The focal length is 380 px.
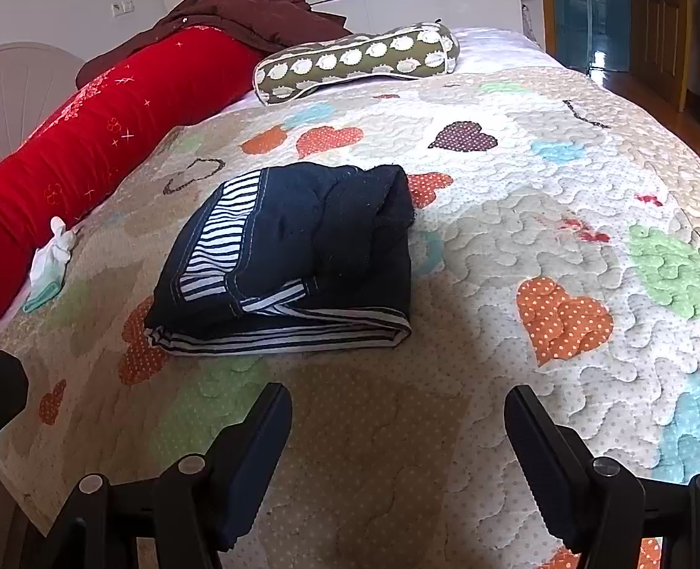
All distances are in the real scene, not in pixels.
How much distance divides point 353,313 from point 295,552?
0.124 meters

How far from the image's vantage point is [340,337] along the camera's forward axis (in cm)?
20.9

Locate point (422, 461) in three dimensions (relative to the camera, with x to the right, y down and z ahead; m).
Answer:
(0.030, 0.078, 0.152)

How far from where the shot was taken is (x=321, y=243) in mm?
207

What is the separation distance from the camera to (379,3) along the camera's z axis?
5.393 ft

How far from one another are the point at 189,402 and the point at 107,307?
0.179 m

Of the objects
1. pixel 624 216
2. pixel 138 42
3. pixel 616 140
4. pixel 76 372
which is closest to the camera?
pixel 624 216

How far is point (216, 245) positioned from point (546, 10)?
2.886 metres

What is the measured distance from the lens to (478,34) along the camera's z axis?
0.992m

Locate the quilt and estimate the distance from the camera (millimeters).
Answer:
(528, 266), 218 millimeters

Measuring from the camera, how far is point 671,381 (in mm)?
135

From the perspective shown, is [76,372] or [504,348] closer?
[504,348]

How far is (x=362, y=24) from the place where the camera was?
173.7 cm

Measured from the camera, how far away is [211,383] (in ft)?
0.707

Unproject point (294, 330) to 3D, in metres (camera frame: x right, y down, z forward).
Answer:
(-0.032, 0.027, 0.217)

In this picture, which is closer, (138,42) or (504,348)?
(504,348)

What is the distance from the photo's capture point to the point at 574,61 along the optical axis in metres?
2.302

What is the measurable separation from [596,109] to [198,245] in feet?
1.531
